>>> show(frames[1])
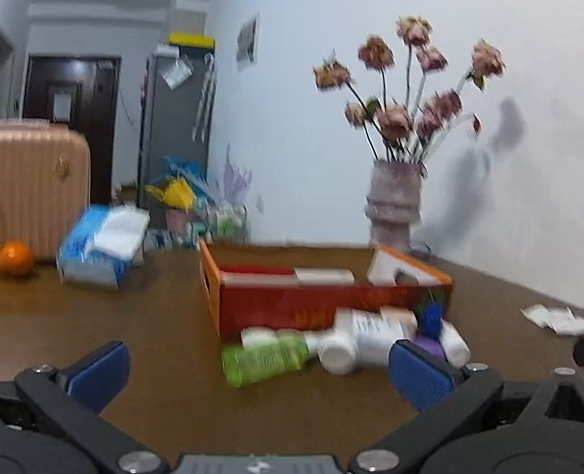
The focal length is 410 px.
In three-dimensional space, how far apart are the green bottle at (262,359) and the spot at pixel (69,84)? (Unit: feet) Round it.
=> ~16 ft
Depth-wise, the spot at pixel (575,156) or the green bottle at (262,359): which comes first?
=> the green bottle at (262,359)
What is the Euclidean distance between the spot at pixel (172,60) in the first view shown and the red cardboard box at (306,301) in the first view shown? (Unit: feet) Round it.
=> ~10 ft
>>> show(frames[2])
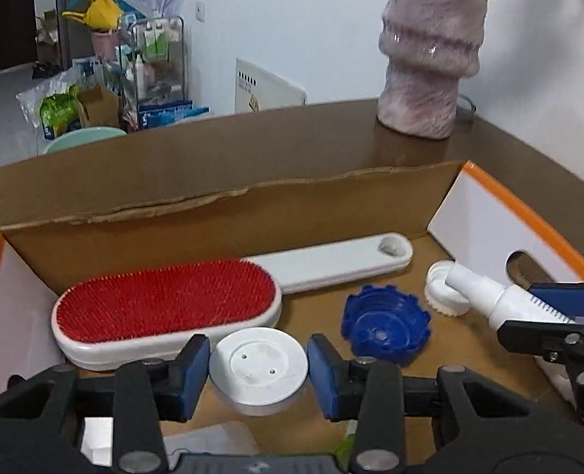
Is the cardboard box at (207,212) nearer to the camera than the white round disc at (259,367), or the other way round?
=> the white round disc
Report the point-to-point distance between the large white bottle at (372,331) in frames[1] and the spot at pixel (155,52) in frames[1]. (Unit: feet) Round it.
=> ~11 ft
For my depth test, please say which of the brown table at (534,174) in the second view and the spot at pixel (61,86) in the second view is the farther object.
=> the spot at pixel (61,86) in the second view
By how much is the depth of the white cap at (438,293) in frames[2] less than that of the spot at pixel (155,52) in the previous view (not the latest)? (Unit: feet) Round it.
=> 9 ft
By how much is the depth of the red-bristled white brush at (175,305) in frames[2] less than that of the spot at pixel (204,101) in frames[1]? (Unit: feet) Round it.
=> 10 ft
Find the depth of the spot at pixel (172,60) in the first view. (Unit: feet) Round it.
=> ~10 ft
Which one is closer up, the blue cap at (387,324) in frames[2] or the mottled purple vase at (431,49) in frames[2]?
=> the blue cap
